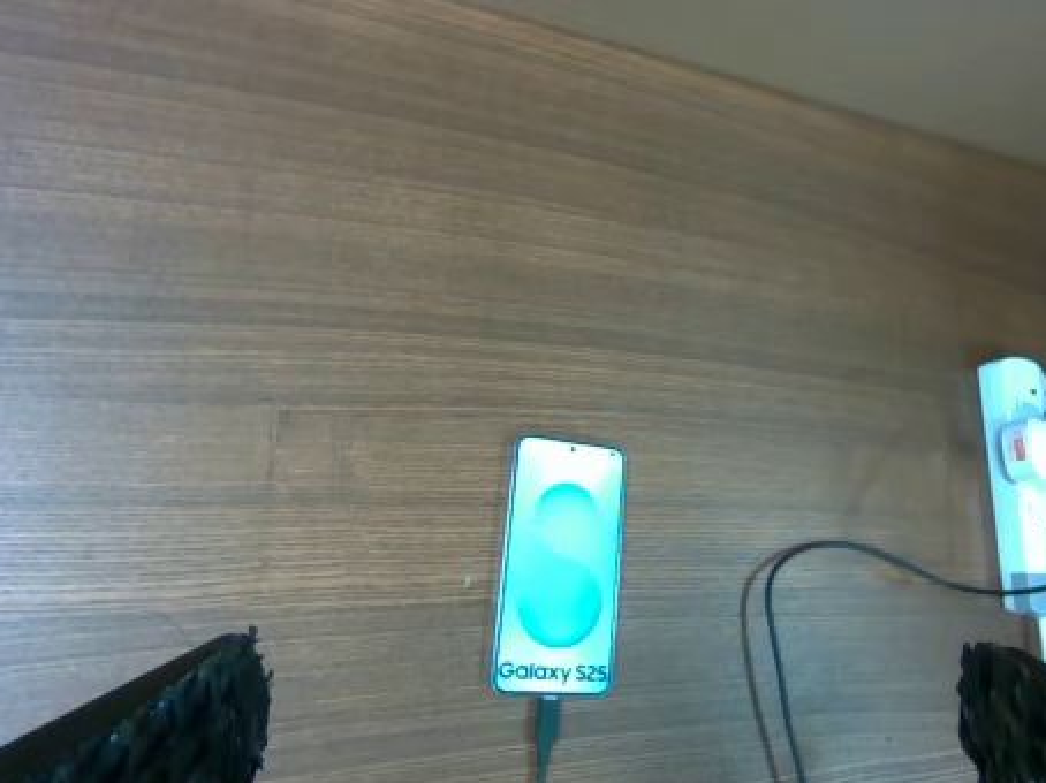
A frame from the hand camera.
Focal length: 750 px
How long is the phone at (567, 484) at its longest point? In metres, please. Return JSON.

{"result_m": 0.144}

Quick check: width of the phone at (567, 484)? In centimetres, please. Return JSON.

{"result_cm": 6.9}

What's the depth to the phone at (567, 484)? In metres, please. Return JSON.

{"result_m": 0.448}

